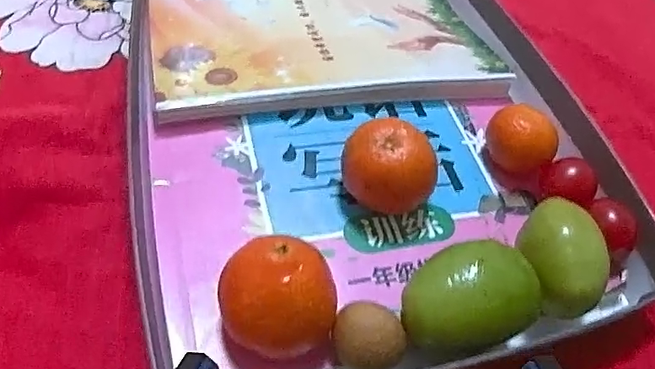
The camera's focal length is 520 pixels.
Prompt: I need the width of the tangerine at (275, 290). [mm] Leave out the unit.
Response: 39

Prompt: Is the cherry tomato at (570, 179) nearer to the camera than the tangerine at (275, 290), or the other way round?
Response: tangerine

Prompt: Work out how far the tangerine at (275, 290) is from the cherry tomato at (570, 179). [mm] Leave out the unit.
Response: 156

